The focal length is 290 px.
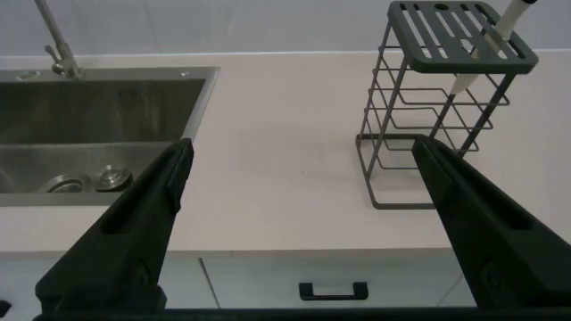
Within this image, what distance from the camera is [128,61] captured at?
712mm

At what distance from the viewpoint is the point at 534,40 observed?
2.541ft

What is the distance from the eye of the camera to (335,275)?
39.6 cm

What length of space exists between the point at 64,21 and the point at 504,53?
2.844ft

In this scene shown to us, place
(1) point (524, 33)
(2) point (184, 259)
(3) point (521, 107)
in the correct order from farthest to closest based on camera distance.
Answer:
1. (1) point (524, 33)
2. (3) point (521, 107)
3. (2) point (184, 259)

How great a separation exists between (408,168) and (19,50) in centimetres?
93.9

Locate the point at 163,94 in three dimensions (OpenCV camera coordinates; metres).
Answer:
(-0.271, -0.158, 0.651)

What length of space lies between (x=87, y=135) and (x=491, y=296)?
0.82m

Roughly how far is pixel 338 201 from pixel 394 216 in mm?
72

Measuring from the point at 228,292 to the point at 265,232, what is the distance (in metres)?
0.15

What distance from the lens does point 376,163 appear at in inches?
16.98

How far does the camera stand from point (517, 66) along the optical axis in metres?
0.26

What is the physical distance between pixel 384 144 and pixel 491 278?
1.319ft

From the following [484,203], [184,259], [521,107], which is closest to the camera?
[484,203]

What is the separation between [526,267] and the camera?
0.222 feet

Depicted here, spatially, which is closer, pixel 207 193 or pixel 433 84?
pixel 207 193

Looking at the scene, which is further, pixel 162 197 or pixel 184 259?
pixel 184 259

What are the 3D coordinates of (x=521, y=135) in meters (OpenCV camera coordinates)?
(0.399, -0.048, 0.487)

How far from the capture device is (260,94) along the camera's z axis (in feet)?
1.92

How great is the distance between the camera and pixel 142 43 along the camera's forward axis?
0.72m

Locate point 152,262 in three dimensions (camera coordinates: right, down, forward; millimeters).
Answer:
(-40, 29, 87)

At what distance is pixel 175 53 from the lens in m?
0.74
